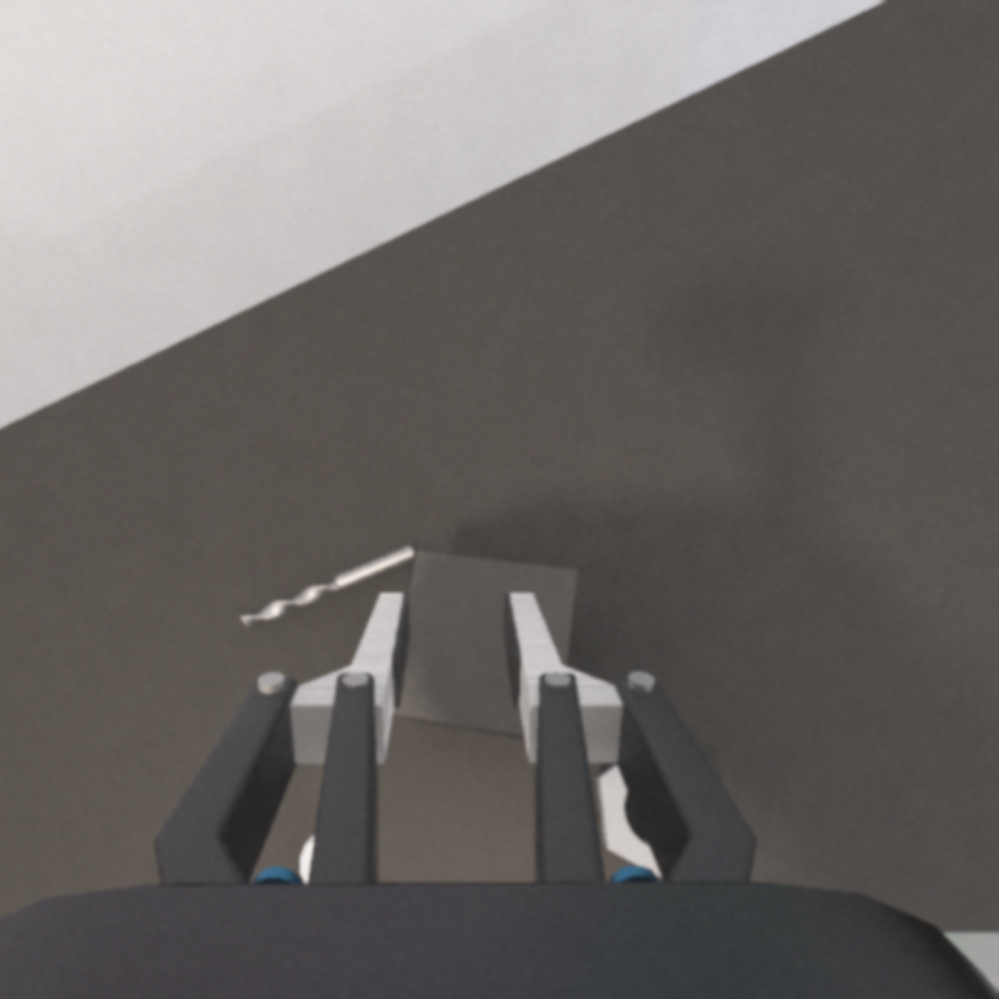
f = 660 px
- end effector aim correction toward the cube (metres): 0.005 right, then 0.029 down
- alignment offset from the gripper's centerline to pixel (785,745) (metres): 0.120 right, then 0.078 down
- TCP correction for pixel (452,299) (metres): 0.002 left, then 0.077 up
